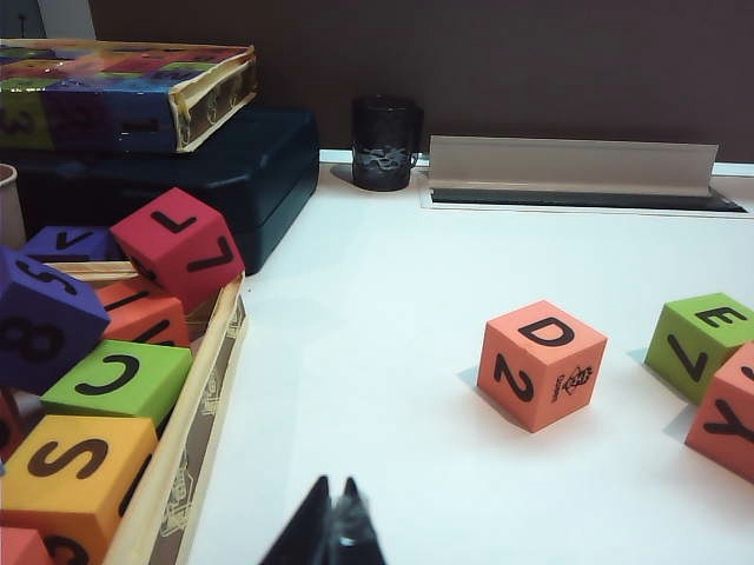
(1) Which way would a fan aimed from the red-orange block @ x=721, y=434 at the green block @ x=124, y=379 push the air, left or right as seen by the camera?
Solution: Left.
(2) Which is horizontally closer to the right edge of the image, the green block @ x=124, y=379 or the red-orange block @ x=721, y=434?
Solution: The red-orange block.
